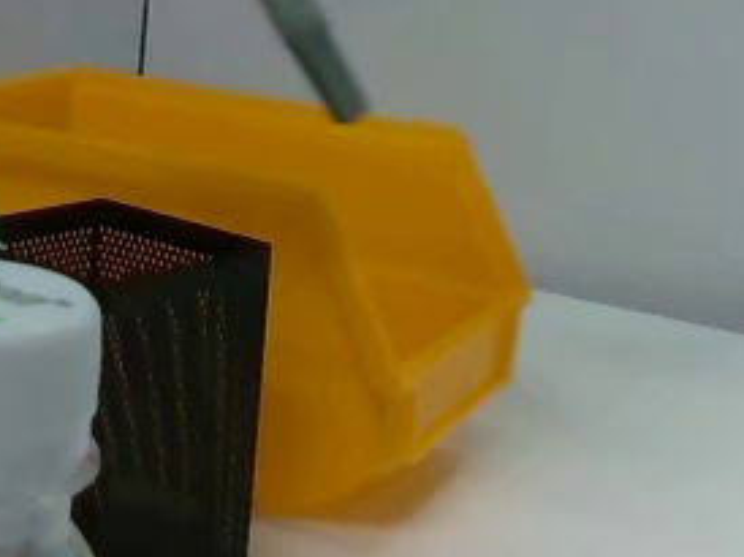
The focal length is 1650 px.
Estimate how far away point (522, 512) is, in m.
0.58
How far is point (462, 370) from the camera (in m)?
0.58
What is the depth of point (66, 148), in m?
0.56
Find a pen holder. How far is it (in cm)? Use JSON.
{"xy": [166, 512], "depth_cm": 46.7}
